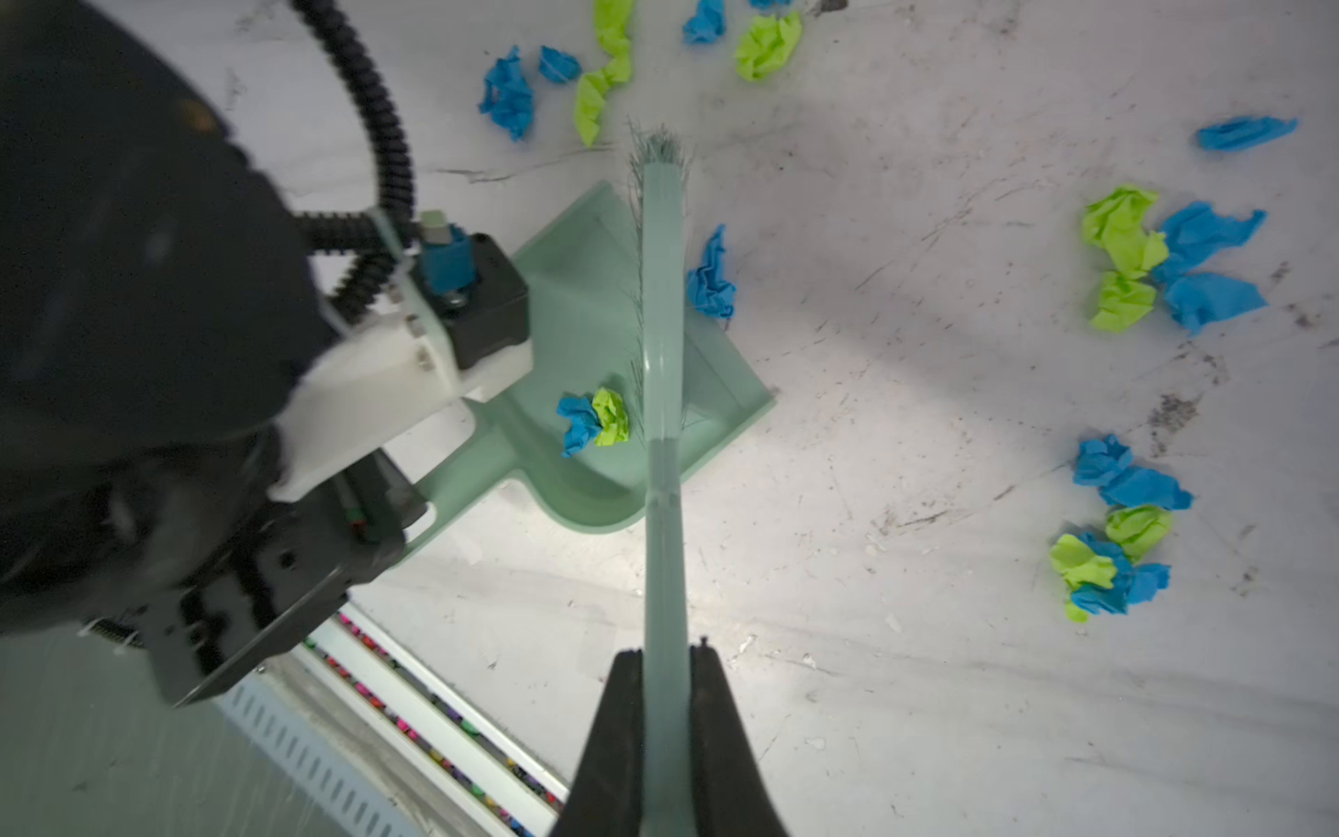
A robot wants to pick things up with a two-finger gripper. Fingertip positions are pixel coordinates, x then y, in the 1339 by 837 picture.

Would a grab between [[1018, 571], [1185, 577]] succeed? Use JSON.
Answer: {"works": true}

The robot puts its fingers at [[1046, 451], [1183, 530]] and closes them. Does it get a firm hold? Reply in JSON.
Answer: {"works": true}

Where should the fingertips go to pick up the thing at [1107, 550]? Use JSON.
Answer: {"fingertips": [[1009, 587], [1202, 557]]}

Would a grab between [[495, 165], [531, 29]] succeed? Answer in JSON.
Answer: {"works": true}

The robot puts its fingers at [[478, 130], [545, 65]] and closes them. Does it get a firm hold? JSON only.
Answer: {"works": false, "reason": "blocked"}

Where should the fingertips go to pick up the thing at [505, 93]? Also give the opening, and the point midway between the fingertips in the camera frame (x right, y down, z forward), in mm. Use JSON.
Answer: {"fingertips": [[473, 91], [551, 105]], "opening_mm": 53, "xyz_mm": [-88, -169, 278]}

